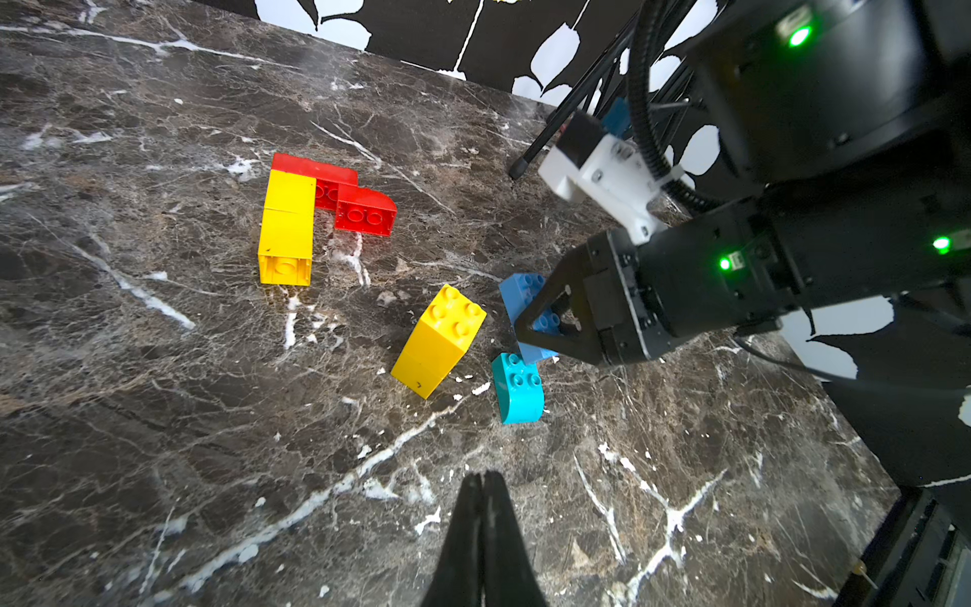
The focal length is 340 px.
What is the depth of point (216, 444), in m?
0.185
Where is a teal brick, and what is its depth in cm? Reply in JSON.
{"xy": [516, 388], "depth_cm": 25.8}
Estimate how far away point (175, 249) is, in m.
0.229
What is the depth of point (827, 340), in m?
0.557
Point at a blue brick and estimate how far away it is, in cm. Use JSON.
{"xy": [521, 293], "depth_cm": 26.0}
